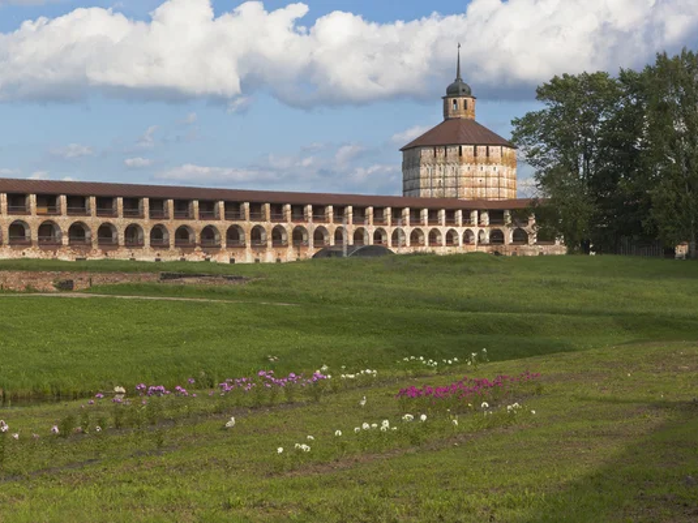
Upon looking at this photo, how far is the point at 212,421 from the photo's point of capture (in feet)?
59.1

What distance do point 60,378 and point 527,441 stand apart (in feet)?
45.5

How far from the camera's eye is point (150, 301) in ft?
120

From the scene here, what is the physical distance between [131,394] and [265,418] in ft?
21.5

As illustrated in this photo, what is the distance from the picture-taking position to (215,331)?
31.0 meters

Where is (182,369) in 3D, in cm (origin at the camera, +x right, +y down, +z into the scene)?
(-407, 264, 2597)

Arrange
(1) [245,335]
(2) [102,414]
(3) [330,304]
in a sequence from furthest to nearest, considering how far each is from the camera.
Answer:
(3) [330,304]
(1) [245,335]
(2) [102,414]

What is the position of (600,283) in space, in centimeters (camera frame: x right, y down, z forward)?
(1181, 104, 4981)

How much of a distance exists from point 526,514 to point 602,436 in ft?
14.9

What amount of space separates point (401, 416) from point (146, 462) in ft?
15.7

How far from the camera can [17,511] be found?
37.1 feet

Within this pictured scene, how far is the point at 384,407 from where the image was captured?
62.2ft

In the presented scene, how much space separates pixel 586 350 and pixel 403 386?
954 cm

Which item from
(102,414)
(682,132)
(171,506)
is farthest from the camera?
(682,132)

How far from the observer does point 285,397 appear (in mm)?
21058

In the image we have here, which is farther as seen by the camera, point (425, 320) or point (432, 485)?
point (425, 320)

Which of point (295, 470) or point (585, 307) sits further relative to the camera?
point (585, 307)

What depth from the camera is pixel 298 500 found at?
11497 millimetres

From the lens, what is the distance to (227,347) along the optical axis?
28589 mm

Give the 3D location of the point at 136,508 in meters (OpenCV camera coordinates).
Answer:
(-2.28, 2.64, 11.41)

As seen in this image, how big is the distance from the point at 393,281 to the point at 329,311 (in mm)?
15628

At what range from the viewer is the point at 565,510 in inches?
413

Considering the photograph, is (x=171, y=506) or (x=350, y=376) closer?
(x=171, y=506)
